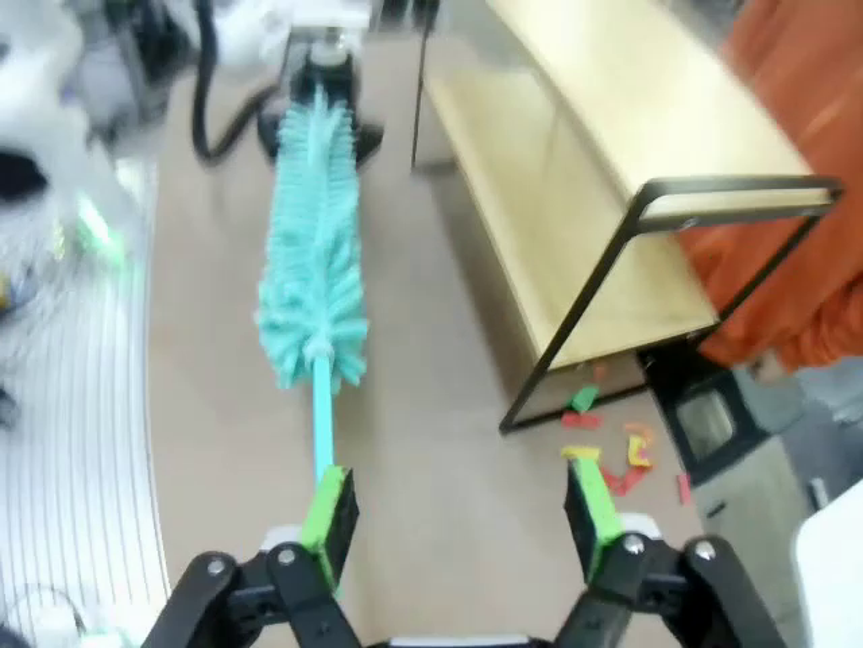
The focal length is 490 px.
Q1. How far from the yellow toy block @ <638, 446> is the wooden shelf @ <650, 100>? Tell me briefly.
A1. Somewhere around 0.392 m.

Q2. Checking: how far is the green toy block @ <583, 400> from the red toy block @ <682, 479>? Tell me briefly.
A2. Roughly 0.161 m.

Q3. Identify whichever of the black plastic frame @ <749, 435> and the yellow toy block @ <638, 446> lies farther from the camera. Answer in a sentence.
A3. I think the black plastic frame.

